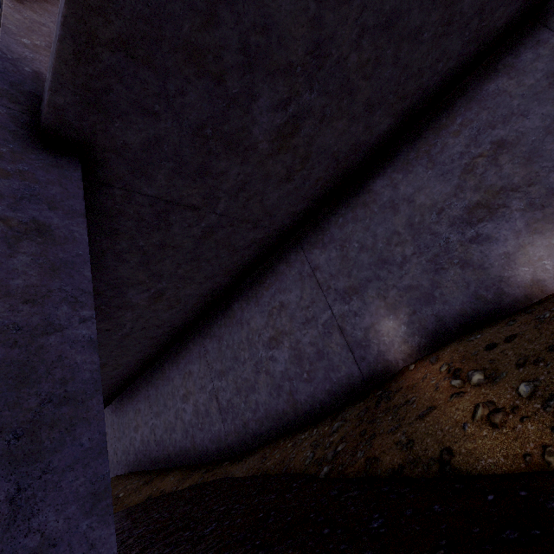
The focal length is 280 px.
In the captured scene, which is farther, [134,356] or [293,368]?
[134,356]

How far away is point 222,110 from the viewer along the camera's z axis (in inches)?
110

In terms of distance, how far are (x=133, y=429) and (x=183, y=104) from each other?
1145 cm

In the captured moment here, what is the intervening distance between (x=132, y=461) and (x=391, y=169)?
40.9 ft

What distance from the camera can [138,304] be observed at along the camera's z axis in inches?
220

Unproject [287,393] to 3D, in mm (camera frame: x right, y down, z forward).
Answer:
(207, 2225, 5293)

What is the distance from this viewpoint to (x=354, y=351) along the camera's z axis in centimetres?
440

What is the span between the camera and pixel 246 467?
16.2 ft

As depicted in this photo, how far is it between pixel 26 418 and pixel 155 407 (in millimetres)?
8870

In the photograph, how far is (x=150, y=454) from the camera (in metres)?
9.20

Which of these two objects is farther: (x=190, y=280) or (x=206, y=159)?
(x=190, y=280)

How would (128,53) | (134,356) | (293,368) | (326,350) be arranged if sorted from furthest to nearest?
(134,356) → (293,368) → (326,350) → (128,53)

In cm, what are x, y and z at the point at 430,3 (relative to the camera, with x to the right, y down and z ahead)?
(146, -260, 264)

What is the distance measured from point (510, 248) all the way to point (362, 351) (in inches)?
90.8

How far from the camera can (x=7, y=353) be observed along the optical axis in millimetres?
1564

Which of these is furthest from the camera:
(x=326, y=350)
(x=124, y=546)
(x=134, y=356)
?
(x=134, y=356)

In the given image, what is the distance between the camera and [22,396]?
1511 millimetres

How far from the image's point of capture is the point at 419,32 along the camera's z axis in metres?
2.84

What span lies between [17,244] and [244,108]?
231 centimetres

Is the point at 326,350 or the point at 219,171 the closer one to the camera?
the point at 219,171

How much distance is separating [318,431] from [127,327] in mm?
4734

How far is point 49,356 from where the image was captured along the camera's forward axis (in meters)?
1.68

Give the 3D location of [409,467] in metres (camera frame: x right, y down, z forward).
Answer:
(0.99, 1.43, 2.08)
